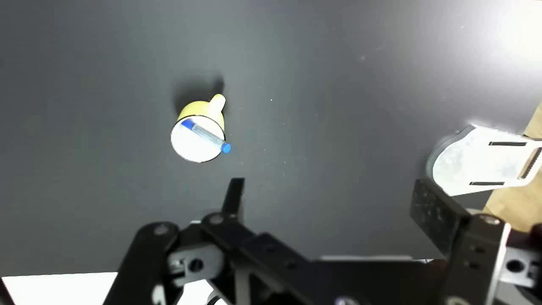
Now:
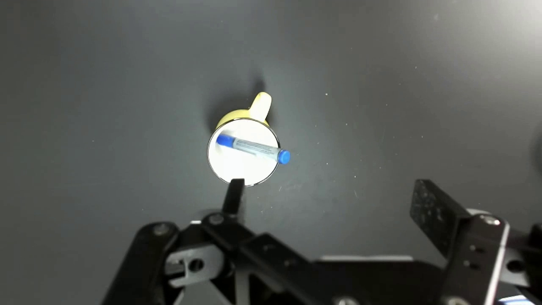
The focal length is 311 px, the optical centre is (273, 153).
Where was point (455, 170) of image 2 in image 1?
[361, 167]
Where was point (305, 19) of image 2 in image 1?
[262, 40]
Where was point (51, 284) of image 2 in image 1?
[36, 208]
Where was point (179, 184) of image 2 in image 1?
[147, 148]
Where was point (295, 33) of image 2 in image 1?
[252, 49]
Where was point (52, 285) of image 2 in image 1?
[37, 208]
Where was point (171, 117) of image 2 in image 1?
[146, 97]
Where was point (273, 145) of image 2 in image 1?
[220, 138]
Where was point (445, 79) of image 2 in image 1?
[363, 101]
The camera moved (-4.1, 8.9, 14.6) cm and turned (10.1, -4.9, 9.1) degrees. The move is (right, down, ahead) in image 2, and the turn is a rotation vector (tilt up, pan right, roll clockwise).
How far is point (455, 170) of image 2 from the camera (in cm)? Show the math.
In image 1: (361, 167)
Lens distortion: small
With the camera's turn undone = (361, 167) rotated by (-10.1, 4.9, -9.1) degrees = (398, 207)
Parallax in x = 398 − 455 = -57 px
Pixels from centre = 398 − 273 = 125 px
Depth = (focal length × move right − pixels from centre × move ahead) ÷ parallax = (311 × (-4.1) − 125 × 14.6) ÷ (-57) = (-1275.1 − 1825) ÷ (-57) = -3100.1 ÷ (-57) = 54.4 cm
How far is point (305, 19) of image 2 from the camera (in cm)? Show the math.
In image 1: (262, 40)
Lens distortion: small
With the camera's turn undone = (262, 40) rotated by (-10.1, 4.9, -9.1) degrees = (276, 100)
Parallax in y = 100 − 19 = 81 px
Pixels from centre = 100 − 153 = -53 px
Depth = (focal length × move down − pixels from centre × move ahead) ÷ parallax = (311 × 8.9 − (-53) × 14.6) ÷ 81 = (2767.9 − (-773.8)) ÷ 81 = 3541.7 ÷ 81 = 43.7 cm
